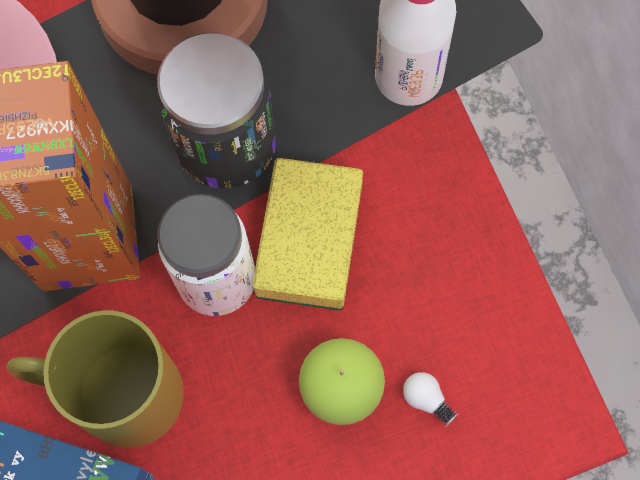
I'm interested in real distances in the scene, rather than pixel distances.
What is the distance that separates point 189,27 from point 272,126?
0.11m

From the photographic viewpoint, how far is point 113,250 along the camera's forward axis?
29.78 inches

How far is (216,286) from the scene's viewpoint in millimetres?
741

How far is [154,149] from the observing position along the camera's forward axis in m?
0.86

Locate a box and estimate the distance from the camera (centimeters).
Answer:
(61, 184), 63.3 centimeters

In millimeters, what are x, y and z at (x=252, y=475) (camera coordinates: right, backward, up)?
(-49, -782, -169)

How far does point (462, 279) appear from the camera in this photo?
824 millimetres

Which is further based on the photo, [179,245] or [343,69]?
[343,69]

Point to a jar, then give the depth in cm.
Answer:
[206,254], 71.4 cm

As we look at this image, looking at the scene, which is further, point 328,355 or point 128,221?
point 128,221

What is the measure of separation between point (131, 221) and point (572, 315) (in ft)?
3.04

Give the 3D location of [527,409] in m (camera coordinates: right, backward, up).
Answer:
(0.151, -0.793, -0.124)

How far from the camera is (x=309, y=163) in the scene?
0.82 metres

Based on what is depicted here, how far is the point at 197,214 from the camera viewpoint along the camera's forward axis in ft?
2.37

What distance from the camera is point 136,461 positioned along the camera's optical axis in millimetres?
786

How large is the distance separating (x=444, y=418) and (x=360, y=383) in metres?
0.07

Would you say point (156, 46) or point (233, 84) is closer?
point (233, 84)

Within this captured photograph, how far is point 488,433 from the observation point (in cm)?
78.8

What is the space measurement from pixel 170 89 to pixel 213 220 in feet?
0.33
